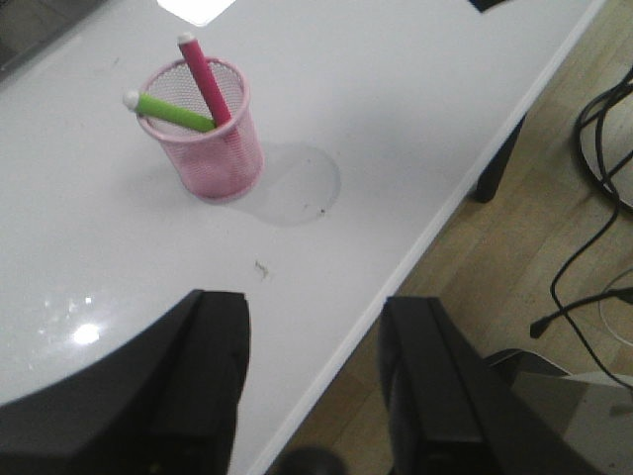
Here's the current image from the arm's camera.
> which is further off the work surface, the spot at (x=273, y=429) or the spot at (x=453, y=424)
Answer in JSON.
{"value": "spot at (x=453, y=424)"}
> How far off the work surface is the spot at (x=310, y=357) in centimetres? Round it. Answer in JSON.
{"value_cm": 0}
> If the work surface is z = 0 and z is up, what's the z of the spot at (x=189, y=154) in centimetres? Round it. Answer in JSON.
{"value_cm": 8}
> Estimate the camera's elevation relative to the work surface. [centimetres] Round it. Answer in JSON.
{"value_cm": 38}
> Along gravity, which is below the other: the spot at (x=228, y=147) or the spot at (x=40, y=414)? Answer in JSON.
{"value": "spot at (x=228, y=147)"}
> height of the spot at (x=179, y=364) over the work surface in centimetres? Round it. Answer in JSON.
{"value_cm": 29}
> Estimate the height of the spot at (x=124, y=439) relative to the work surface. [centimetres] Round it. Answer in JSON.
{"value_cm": 31}
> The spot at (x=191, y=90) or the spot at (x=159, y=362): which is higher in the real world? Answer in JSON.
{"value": "spot at (x=159, y=362)"}
